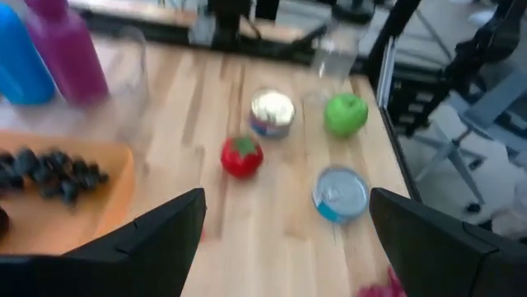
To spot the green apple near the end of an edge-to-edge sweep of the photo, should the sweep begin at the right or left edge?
left
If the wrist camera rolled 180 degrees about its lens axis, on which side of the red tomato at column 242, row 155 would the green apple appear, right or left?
left
